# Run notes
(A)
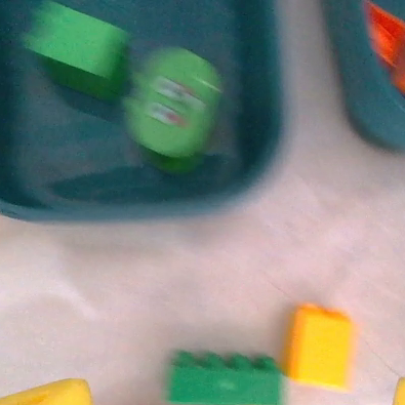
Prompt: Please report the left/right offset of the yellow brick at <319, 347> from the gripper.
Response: Right 4 cm.

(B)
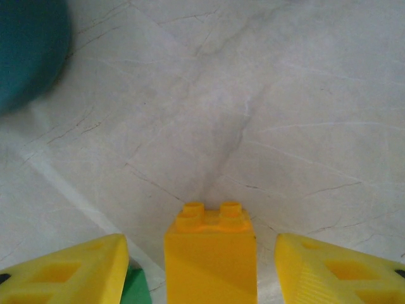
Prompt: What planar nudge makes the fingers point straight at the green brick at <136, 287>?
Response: Left 3 cm, down 3 cm.

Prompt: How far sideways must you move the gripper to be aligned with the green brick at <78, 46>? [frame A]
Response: Left 9 cm.

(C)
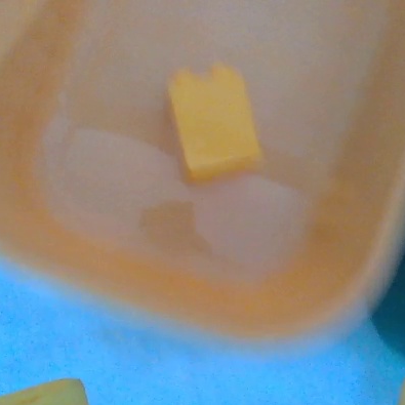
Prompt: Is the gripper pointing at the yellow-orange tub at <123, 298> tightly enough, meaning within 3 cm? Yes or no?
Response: No.

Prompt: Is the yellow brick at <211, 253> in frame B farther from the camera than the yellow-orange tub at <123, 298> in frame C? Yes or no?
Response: No.

